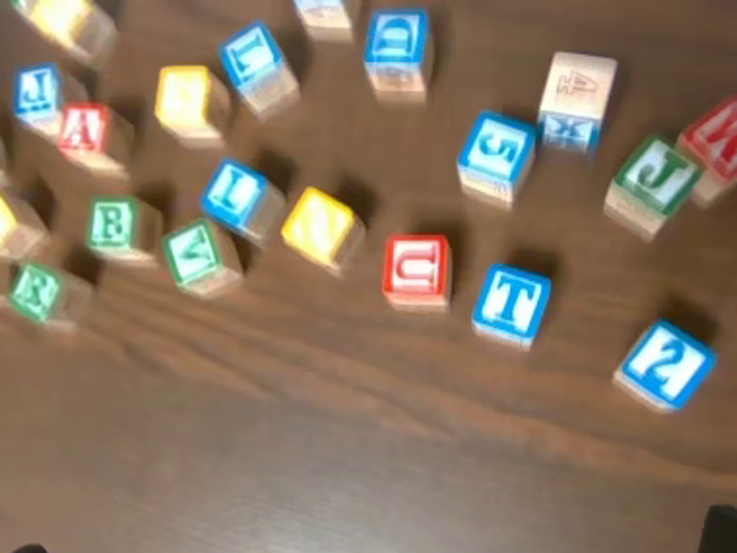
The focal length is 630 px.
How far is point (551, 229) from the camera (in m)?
0.327
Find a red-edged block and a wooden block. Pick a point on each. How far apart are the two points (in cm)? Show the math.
Red-edged block: pixel (416, 253), depth ≈ 31.2 cm
Wooden block: pixel (654, 183), depth ≈ 28.8 cm
Offset in the image plane ≈ 11.1 cm
Depth offset = 31.2 - 28.8 = 2.4 cm
Straight-line distance = √(offset in the image plane² + depth offset²) = √(11.1² + 2.4²) = 11.4 cm
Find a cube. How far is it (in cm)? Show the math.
Pixel: (666, 367)
Edge pixels: (642, 401), (688, 336)
Size in the image = √((688 - 642)² + (401 - 336)²) = 80 px
Real size ≈ 3.5 cm
Distance from the camera = focal length · real size / size in the image = 630 · 3.5 / 80 = 27.6 cm
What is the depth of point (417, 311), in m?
0.340
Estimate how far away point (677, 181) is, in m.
0.285
